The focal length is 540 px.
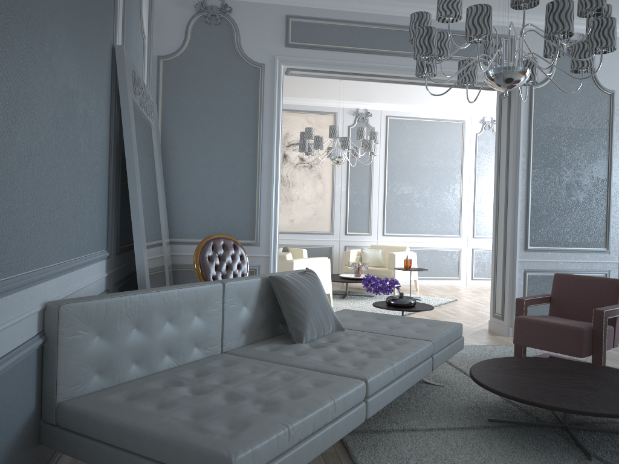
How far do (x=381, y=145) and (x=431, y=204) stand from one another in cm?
121

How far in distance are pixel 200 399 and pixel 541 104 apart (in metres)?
4.08

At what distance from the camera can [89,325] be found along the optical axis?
177 centimetres

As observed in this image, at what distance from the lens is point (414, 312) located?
570cm

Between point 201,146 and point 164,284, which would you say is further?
point 201,146

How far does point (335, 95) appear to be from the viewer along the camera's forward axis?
7.67 meters

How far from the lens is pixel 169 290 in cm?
207

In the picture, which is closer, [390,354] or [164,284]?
[390,354]

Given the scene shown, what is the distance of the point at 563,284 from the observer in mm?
3788

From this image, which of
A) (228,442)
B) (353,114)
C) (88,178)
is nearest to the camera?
(228,442)

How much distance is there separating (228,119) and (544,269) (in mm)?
2976

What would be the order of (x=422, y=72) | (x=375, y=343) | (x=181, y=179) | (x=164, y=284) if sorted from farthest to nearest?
(x=181, y=179) → (x=164, y=284) → (x=422, y=72) → (x=375, y=343)

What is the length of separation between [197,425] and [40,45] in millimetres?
1212

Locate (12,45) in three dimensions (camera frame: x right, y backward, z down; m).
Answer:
(-0.77, -1.39, -0.46)

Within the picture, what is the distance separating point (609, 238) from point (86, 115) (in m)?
4.43

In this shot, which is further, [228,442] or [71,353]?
[71,353]

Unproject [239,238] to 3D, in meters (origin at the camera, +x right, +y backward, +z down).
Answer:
(-0.55, -4.22, 0.13)

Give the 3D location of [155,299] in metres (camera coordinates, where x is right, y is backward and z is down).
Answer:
(-0.58, -2.01, 0.29)

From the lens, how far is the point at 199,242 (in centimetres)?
388

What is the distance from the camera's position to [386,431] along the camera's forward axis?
243 cm

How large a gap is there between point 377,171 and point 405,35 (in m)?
3.82

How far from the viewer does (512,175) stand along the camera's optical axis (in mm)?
4619

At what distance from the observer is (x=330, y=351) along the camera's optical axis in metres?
2.40
